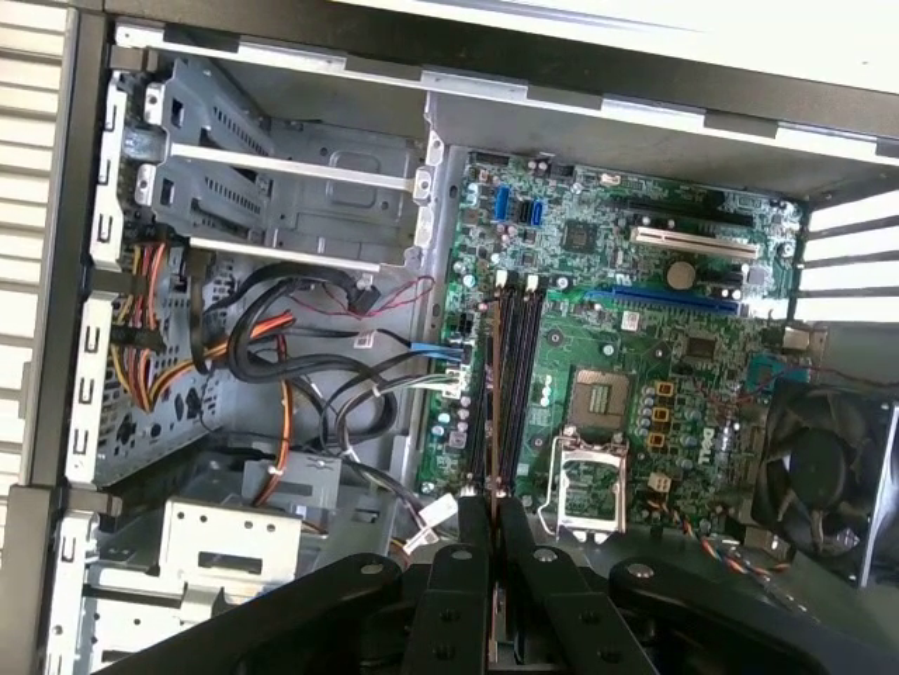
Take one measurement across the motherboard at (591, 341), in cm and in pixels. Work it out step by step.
Real span ≈ 24.8 cm
Endpoints: (442, 319), (808, 373)
Apparent span = √((808 - 442)² + (373 - 319)²) = 370 px
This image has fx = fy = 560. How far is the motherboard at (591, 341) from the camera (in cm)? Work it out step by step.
Distance from the camera = focal length · real span / apparent span = 560 · 24.8 / 370 = 37.5 cm
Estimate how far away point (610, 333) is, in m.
0.391
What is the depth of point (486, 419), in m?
0.379
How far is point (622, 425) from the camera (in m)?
0.396
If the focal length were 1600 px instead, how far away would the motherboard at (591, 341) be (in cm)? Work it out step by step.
Distance from the camera = focal length · real span / apparent span = 1600 · 24.8 / 370 = 107.2 cm
